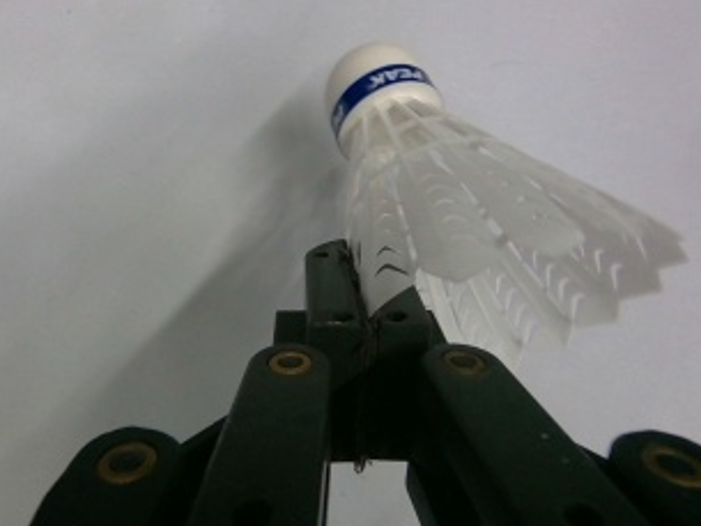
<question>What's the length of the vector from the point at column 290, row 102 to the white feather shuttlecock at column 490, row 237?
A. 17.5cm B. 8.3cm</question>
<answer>B</answer>
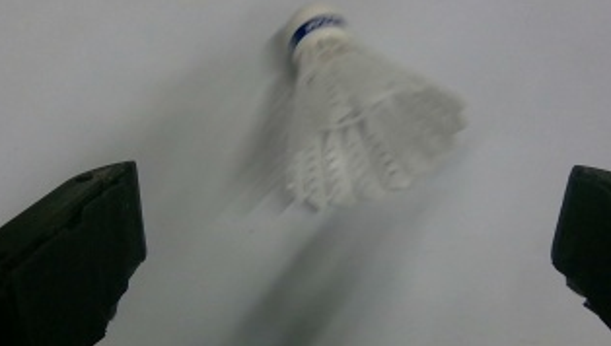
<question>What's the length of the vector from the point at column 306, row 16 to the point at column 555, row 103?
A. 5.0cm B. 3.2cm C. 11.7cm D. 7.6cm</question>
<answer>C</answer>
